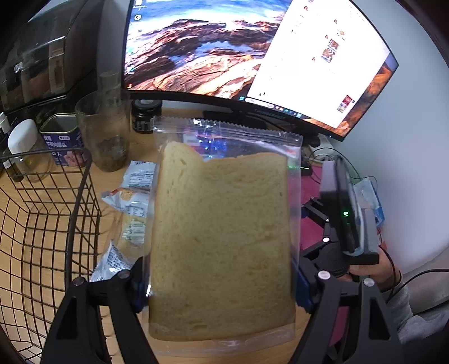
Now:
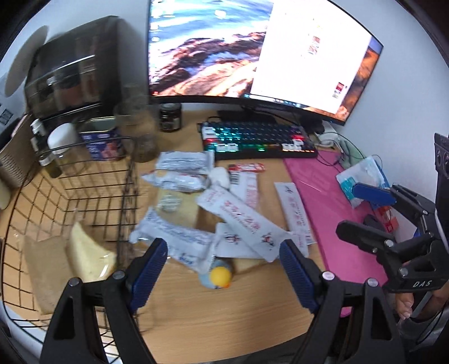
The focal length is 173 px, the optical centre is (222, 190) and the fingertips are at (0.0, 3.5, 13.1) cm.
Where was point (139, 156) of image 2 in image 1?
[105, 165]
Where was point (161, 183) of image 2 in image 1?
[126, 208]
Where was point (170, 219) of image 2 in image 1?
[135, 256]
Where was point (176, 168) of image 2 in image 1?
[147, 186]
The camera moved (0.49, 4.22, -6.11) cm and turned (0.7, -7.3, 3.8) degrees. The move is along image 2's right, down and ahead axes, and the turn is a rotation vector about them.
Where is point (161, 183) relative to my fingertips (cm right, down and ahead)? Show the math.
Same point in image 1: (126, 208)
Lens distortion: too large to triangulate
Depth by eye ≈ 26.2 cm
Right of the camera ≈ -9.7 cm
Down from the camera ≈ -1.1 cm
From the fingertips = (right, down, depth) - fingertips = (-9.7, -1.1, 26.2) - (0.0, 3.5, 13.1) = (-9.7, -4.6, 13.1) cm
If I closed now, would that point be between the fingertips? no
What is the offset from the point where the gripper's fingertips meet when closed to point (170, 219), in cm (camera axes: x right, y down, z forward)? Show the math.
Same point in image 1: (135, 256)
Lens distortion: too large to triangulate
Depth by eye ≈ 25.0 cm
Right of the camera ≈ -7.8 cm
Down from the camera ≈ 4.3 cm
From the fingertips = (right, down, depth) - fingertips = (-7.8, 4.3, 25.0) - (0.0, 3.5, 13.1) = (-7.8, 0.8, 11.9) cm
If I closed now, would that point be between the fingertips? no
